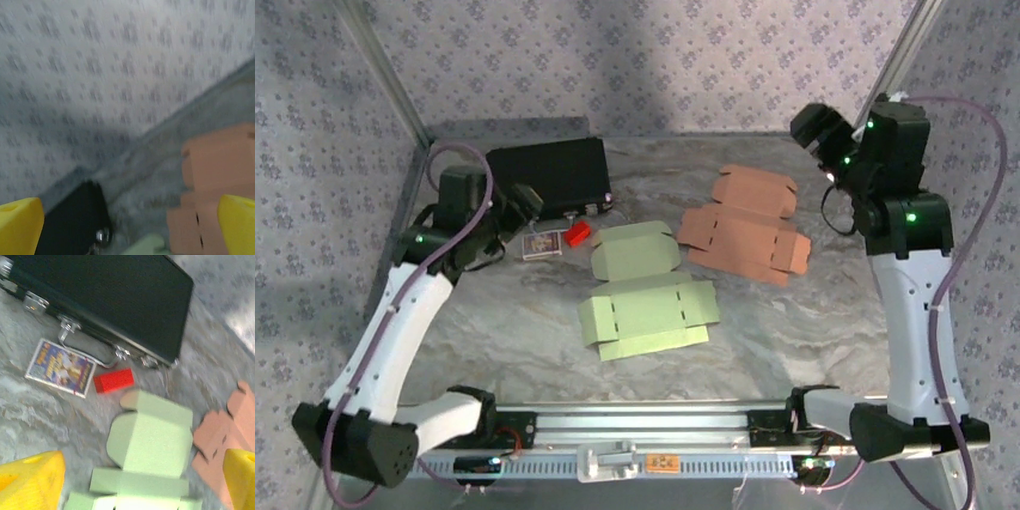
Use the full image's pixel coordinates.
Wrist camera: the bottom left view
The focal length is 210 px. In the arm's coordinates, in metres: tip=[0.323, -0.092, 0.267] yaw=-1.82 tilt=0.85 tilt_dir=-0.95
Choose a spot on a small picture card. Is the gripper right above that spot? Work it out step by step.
Small picture card: pixel (60, 367)
Spot straight below the gripper: (36, 431)
Gap right in the picture ≈ 0.021 m
Gap up in the picture ≈ 0.092 m
Picture right, in the arm's axes = (cos(yaw), sin(yaw)) = (cos(-1.82), sin(-1.82)) = (-0.247, -0.969)
Picture up, in the arm's axes = (-sin(yaw), cos(yaw)) = (0.969, -0.247)
Move = gap right · picture right + gap up · picture up = 0.021 · (-0.247, -0.969) + 0.092 · (0.969, -0.247) = (0.084, -0.043) m
New position = tip + move = (0.323, -0.092) + (0.084, -0.043) = (0.407, -0.135) m
Length of the move = √(0.084² + (-0.043)²) = 0.094 m
Lined up (within 0.02 m)? 0.094 ≥ 0.02, so no
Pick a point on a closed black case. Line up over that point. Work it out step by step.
Closed black case: pixel (105, 303)
Spot straight below the gripper: (36, 431)
Gap right in the picture ≈ 0.064 m
Gap up in the picture ≈ 0.185 m
Picture right, in the arm's axes = (cos(yaw), sin(yaw)) = (cos(-1.82), sin(-1.82)) = (-0.247, -0.969)
Picture up, in the arm's axes = (-sin(yaw), cos(yaw)) = (0.969, -0.247)
Move = gap right · picture right + gap up · picture up = 0.064 · (-0.247, -0.969) + 0.185 · (0.969, -0.247) = (0.163, -0.108) m
New position = tip + move = (0.323, -0.092) + (0.163, -0.108) = (0.486, -0.200) m
Length of the move = √(0.163² + (-0.108)²) = 0.196 m
Lined up already (within 0.02 m)? 0.196 ≥ 0.02, so no
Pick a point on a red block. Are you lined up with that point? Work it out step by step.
Red block: pixel (113, 380)
Spot straight below the gripper: (36, 431)
Gap right in the picture ≈ 0.103 m
Gap up in the picture ≈ 0.080 m
Picture right, in the arm's axes = (cos(yaw), sin(yaw)) = (cos(-1.82), sin(-1.82)) = (-0.247, -0.969)
Picture up, in the arm's axes = (-sin(yaw), cos(yaw)) = (0.969, -0.247)
Move = gap right · picture right + gap up · picture up = 0.103 · (-0.247, -0.969) + 0.080 · (0.969, -0.247) = (0.052, -0.120) m
New position = tip + move = (0.323, -0.092) + (0.052, -0.120) = (0.375, -0.212) m
Length of the move = √(0.052² + (-0.120)²) = 0.131 m
Lined up (within 0.02 m)? 0.131 ≥ 0.02, so no
